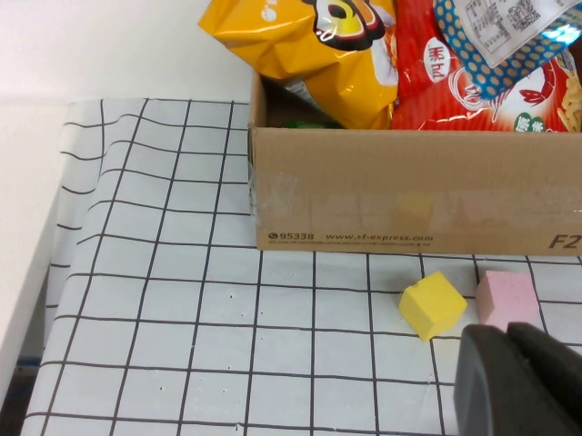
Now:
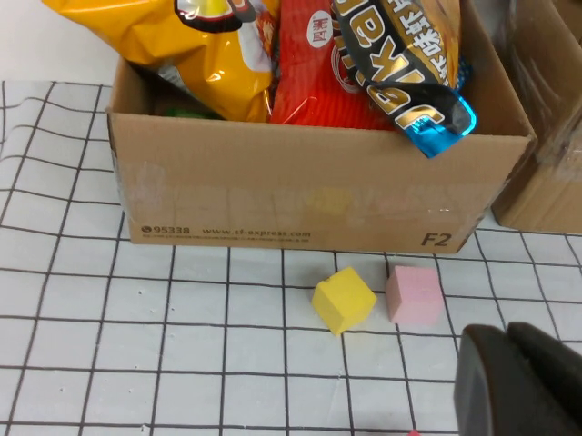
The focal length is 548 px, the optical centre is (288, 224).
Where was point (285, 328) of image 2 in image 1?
[373, 333]
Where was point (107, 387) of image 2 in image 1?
[203, 387]
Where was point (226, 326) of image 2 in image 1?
[314, 330]
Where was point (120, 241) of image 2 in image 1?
[211, 247]
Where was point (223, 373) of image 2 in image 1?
[312, 376]
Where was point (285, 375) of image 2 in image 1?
[373, 380]
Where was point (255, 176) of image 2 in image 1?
[340, 182]
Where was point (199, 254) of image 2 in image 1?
[285, 259]
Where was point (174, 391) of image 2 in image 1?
[265, 392]
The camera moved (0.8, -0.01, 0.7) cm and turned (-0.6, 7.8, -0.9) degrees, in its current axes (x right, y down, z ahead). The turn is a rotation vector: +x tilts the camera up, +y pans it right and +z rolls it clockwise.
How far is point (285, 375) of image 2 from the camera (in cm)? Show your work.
Match in image 1: (373, 380)
Lens distortion: small
Corrected for the turn = (373, 380) rotated by (0.6, -7.8, 0.9) degrees = (295, 373)
Shift in x = 295 - 285 = 10 px
Pixels from centre = 295 - 288 = 7 px
Depth = (focal length × move right - pixels from centre × move ahead) / shift = (548 × 0.8 - 7 × 0.7) / 10 = (438.4 - 4.9) / 10 = 433.5 / 10 = 43.4 cm
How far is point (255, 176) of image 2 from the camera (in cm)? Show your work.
Match in image 1: (340, 182)
Lens distortion: small
Corrected for the turn = (340, 182) rotated by (0.6, -7.8, 0.9) degrees = (266, 177)
Shift in x = 266 - 255 = 11 px
Pixels from centre = 266 - 288 = -22 px
Depth = (focal length × move right - pixels from centre × move ahead) / shift = (548 × 0.8 - (-22) × 0.7) / 11 = (438.4 - (-15.4)) / 11 = 453.8 / 11 = 41.3 cm
